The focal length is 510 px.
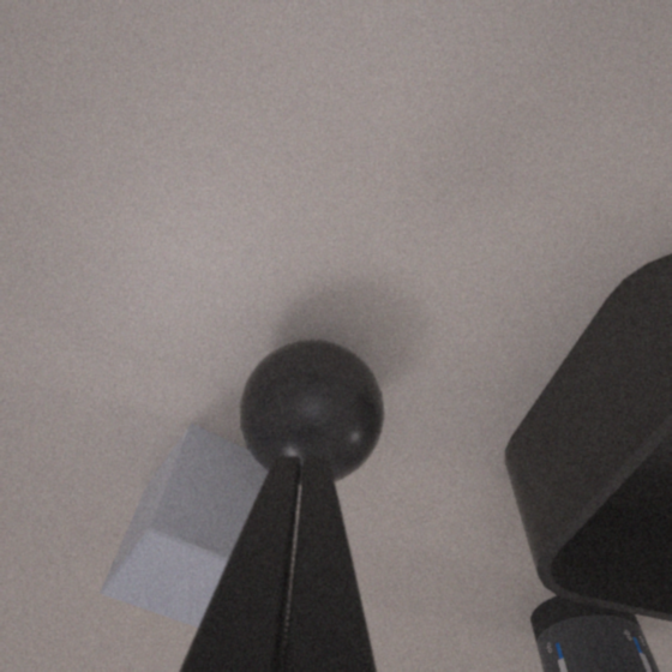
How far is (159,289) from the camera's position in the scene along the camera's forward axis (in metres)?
0.206

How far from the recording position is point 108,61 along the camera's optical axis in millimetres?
160

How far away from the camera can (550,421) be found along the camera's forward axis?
0.214 meters

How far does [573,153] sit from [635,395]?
8.3 centimetres

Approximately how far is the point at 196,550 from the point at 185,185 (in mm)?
141

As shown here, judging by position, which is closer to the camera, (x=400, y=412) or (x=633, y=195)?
(x=633, y=195)

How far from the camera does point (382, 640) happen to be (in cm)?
36.1

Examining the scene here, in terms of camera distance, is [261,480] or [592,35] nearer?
[592,35]

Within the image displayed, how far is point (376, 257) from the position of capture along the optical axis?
0.634 ft

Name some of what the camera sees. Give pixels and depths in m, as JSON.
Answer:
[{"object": "ball", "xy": [312, 407], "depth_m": 0.173}, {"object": "block", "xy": [186, 527], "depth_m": 0.208}]

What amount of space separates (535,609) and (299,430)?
0.253 meters

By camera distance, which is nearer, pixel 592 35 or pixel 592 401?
pixel 592 35

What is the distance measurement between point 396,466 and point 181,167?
171 mm

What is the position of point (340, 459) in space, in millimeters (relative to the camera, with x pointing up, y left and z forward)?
(-43, -1, 179)

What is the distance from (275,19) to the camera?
15.1 cm

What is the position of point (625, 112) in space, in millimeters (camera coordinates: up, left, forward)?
(71, -91, 161)

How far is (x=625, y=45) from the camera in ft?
0.494

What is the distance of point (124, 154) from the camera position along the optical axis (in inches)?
6.92
